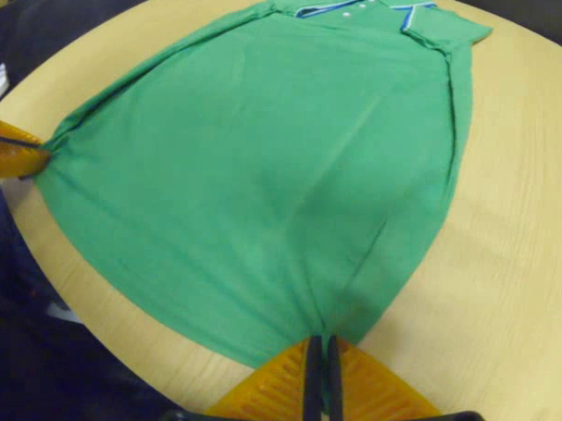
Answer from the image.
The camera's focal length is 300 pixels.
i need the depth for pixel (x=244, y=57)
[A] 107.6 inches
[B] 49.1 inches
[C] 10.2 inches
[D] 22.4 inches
[C] 10.2 inches

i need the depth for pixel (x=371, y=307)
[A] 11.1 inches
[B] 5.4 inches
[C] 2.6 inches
[B] 5.4 inches

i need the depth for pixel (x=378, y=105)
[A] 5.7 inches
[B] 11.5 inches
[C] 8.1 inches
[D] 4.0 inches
[C] 8.1 inches

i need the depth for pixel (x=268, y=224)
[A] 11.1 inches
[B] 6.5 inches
[B] 6.5 inches

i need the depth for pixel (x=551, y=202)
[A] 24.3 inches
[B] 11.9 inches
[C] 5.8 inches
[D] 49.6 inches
[C] 5.8 inches

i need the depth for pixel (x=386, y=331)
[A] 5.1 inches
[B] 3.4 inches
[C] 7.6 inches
[A] 5.1 inches

